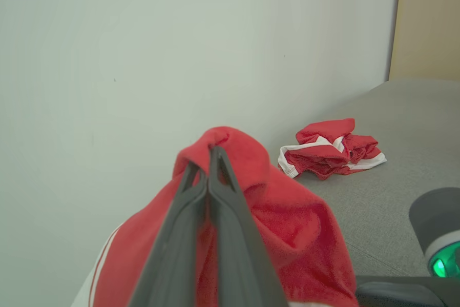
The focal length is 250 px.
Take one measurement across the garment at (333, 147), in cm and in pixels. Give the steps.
Actual size: about 21.4 cm
Edge pixels: (278, 160), (374, 138)
Size in pixels = sqrt((374 - 278)^2 + (160 - 138)^2) = 98 px
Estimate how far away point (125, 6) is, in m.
0.50
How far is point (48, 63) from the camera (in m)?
0.45
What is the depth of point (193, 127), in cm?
68.0
